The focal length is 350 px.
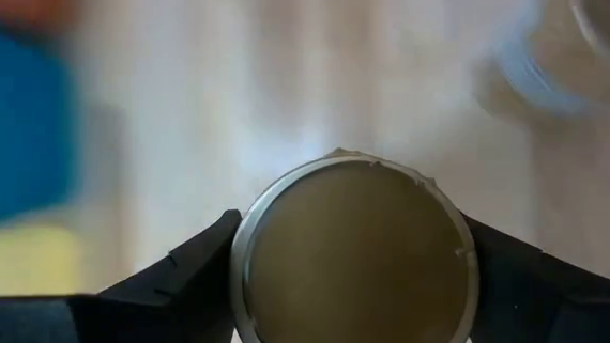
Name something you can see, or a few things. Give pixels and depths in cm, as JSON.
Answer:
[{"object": "pale round tub", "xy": [354, 255], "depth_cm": 7.7}]

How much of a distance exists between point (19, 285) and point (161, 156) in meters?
0.16

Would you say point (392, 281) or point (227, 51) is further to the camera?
point (227, 51)

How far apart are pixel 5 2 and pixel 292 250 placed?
251mm

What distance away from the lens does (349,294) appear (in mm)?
76

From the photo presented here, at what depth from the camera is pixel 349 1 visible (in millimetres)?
217

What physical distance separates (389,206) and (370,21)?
172mm

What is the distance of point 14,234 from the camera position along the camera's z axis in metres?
0.27

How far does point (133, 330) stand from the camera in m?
0.05

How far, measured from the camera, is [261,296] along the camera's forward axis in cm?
7.6

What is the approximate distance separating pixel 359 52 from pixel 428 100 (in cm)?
5.3

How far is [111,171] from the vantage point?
25.5 centimetres

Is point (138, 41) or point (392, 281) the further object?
point (138, 41)

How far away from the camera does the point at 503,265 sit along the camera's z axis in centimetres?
7.2

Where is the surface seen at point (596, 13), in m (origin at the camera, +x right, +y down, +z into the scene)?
(0.085, -0.046, 0.099)

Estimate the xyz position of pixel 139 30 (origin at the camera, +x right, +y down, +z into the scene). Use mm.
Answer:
(-118, -101, 246)

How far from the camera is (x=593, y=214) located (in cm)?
19.7
